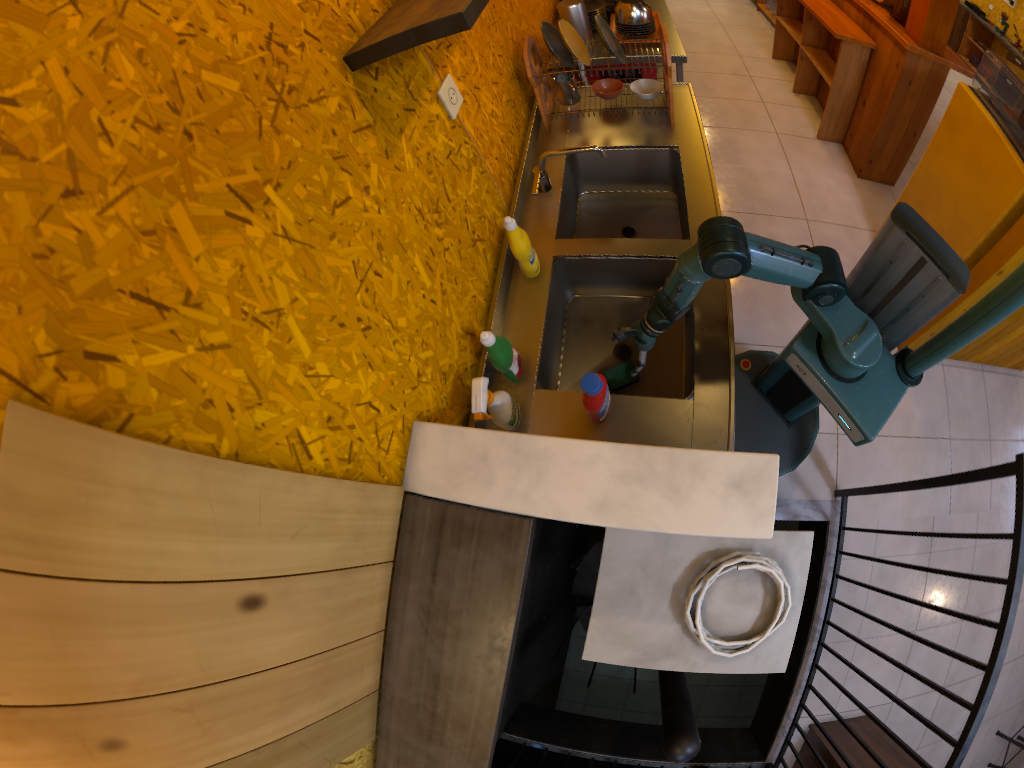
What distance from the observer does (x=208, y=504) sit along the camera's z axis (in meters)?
0.32

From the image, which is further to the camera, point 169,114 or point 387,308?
point 387,308

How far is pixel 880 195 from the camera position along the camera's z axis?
1.52m

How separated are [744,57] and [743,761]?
4.92 meters

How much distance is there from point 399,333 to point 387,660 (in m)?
0.63

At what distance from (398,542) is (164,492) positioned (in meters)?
0.46

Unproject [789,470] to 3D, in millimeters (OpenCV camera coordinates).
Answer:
(1065, 332, 1218)

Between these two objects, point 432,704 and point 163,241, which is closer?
point 163,241

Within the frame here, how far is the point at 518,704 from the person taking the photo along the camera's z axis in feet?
5.54

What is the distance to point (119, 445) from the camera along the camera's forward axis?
0.731 feet

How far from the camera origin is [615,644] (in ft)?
2.38

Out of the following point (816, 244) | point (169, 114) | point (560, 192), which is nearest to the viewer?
point (169, 114)

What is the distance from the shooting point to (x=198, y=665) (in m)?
0.26

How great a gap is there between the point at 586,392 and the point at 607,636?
55.8 cm

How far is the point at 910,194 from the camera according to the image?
1.03m

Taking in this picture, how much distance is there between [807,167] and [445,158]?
2.45m

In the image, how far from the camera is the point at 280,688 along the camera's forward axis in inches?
14.42

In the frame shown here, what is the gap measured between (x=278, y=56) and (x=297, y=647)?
807 millimetres

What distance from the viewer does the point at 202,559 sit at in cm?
30.0

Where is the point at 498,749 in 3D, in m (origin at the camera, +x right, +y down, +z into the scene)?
(-0.064, 1.744, 1.293)

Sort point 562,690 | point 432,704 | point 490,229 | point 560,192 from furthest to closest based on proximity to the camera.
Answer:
point 562,690, point 560,192, point 490,229, point 432,704

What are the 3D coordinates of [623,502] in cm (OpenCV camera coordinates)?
(17.2, 18.3, 57.0)

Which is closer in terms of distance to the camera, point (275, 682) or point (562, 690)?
point (275, 682)
